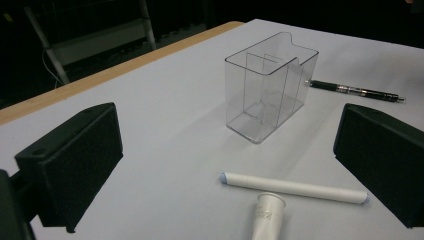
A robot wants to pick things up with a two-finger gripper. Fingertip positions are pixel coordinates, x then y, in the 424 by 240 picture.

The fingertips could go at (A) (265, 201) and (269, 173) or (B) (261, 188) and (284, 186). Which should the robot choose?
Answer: A

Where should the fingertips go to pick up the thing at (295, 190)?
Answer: [[289, 177], [291, 203]]

